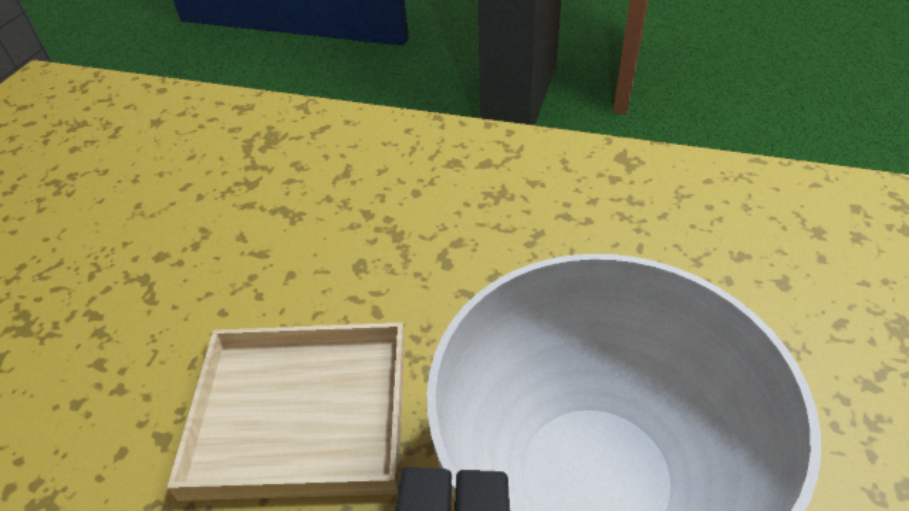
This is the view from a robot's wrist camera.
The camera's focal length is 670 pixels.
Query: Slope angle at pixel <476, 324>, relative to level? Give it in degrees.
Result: 85
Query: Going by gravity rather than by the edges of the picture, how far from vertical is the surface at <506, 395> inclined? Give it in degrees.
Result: 42
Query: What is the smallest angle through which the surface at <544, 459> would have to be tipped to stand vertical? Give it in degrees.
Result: 90
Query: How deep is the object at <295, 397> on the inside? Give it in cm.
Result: 0.8
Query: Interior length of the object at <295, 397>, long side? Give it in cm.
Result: 6.7
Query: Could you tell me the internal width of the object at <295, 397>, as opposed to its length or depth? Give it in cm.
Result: 5.7
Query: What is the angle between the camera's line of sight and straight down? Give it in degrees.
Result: 44
